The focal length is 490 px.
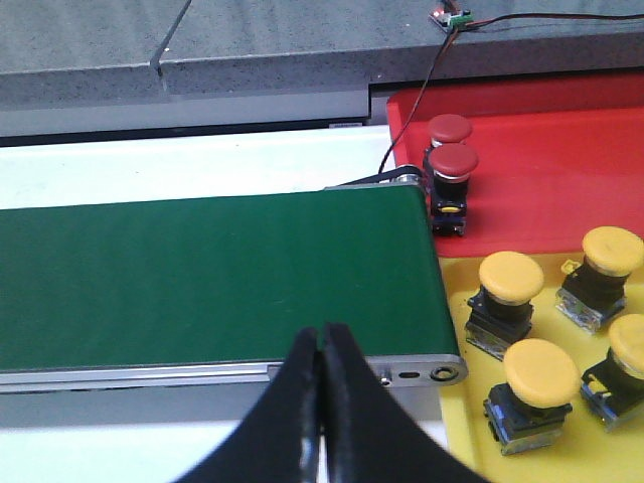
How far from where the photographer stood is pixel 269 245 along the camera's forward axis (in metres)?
0.354

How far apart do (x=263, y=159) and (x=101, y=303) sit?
0.874 feet

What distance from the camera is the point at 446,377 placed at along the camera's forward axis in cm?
28.7

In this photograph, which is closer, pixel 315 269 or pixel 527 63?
pixel 315 269

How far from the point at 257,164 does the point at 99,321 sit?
269 mm

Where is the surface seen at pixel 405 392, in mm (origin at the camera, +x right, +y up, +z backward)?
(59, -112, -341)

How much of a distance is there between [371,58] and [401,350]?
33.0 cm

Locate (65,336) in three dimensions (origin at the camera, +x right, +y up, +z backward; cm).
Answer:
(-15.8, -6.7, -31.2)

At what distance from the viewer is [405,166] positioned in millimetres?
401

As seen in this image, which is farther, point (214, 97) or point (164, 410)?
point (214, 97)

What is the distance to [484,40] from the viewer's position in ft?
1.622

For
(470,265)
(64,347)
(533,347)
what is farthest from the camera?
(470,265)

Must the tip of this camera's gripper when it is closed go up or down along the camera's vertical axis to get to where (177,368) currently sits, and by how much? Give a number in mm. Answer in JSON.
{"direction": "down", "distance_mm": 50}

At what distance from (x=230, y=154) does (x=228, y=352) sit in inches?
12.29

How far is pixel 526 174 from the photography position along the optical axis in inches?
19.07

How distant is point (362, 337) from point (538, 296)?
0.169m

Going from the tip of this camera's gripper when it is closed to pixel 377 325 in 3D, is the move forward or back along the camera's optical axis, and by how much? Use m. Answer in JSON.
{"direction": "forward", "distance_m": 0.182}

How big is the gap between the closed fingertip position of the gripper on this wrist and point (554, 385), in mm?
185

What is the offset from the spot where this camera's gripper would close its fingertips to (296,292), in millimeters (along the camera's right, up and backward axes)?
(-18, -9, -206)

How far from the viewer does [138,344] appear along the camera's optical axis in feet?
0.995

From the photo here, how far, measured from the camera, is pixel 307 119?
0.582 m

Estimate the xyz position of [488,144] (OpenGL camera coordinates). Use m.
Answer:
(0.179, 0.090, -0.525)

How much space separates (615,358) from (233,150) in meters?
0.421

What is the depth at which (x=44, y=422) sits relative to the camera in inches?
13.74

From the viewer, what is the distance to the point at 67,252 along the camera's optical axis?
36.4cm

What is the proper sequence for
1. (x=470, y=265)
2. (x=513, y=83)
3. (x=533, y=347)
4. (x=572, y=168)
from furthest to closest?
(x=513, y=83) > (x=572, y=168) > (x=470, y=265) > (x=533, y=347)
